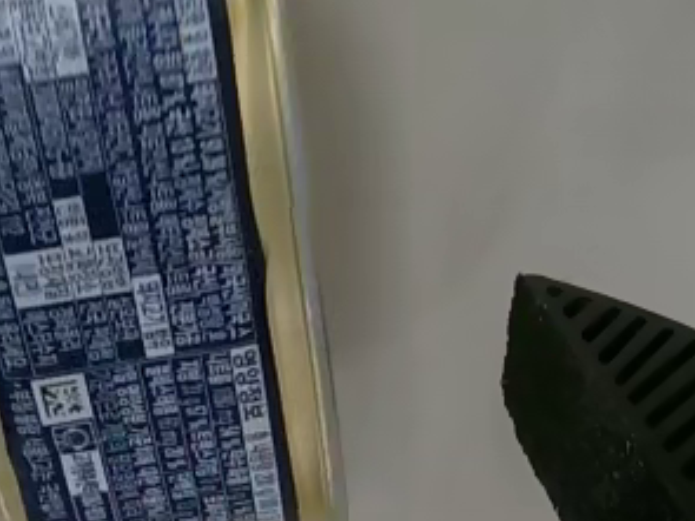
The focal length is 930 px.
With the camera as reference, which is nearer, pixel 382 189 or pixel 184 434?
pixel 184 434

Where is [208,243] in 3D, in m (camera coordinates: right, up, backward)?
(-0.018, 0.002, -0.117)

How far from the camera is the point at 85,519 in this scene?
13.0 centimetres

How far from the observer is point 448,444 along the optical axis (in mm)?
203

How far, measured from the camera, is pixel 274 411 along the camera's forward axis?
128mm

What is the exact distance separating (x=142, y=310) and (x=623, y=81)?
110 millimetres

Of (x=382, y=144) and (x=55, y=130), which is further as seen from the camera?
(x=382, y=144)

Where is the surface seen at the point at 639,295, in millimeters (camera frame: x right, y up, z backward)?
(61, -8, -202)

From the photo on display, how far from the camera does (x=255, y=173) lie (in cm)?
11.6

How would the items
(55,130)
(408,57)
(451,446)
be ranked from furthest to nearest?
(451,446) > (408,57) > (55,130)

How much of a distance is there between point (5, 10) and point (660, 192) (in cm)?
13.7

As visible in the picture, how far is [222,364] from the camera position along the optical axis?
123 mm

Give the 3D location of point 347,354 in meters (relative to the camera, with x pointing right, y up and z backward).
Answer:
(0.000, -0.019, -0.189)

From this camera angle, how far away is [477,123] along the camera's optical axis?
180 mm

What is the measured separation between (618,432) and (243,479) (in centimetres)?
5.9

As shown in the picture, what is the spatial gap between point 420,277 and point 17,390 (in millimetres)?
90

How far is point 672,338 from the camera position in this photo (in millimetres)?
102

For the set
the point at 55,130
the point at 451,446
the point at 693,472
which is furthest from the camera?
the point at 451,446

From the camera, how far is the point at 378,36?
169mm

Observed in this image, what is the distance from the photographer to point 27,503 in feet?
0.418

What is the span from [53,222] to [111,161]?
0.42 inches

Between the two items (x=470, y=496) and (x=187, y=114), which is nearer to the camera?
(x=187, y=114)

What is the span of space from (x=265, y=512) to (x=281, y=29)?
69mm
